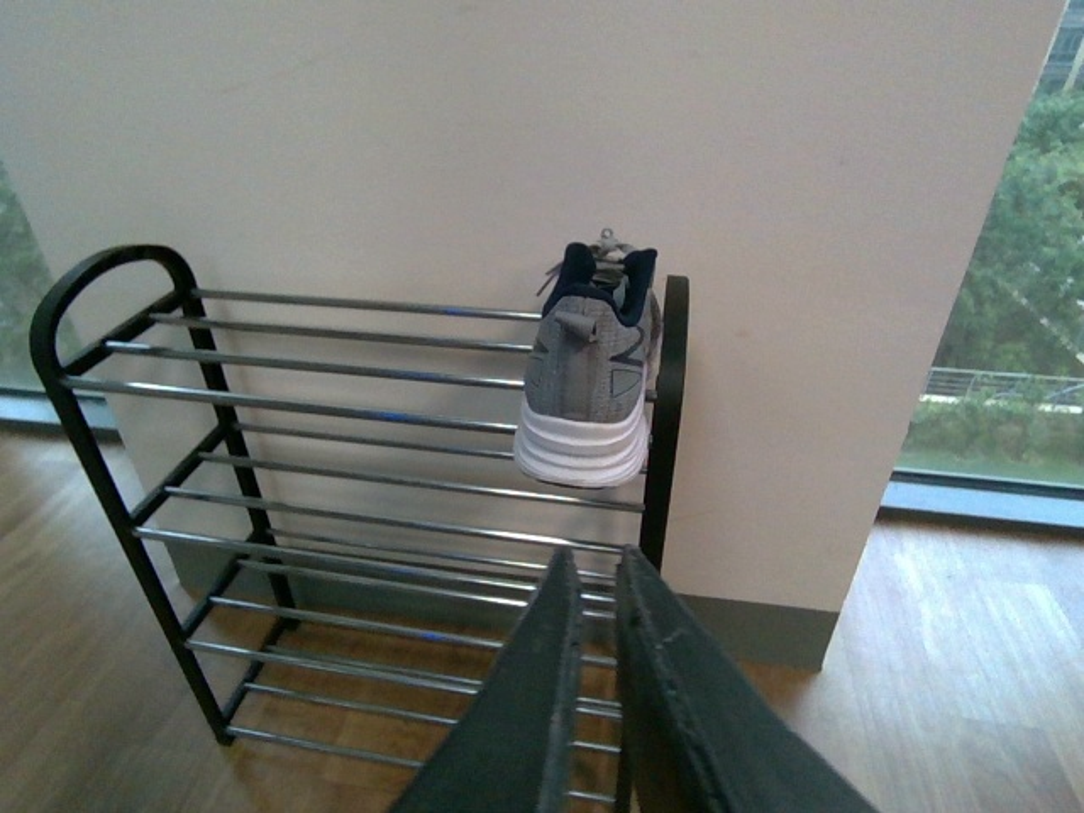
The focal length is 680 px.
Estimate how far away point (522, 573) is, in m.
0.783
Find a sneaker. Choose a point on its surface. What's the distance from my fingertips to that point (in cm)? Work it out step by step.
Where the fingertips would meet: at (595, 566), depth ≈ 10.0 cm
Sneaker: at (581, 436), depth ≈ 37.1 cm
Ahead = object depth - fingertip depth = 37.1 - 10.0 = 27.1 cm
Right of the fingertips ≈ 1.4 cm
Down from the fingertips ≈ -1.1 cm
Distance = sqrt(ahead^2 + right^2 + down^2) = sqrt(27.1^2 + 1.4^2 + (-1.1)^2) = 27.2 cm
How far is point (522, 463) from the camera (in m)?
0.400
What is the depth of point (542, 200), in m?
0.554
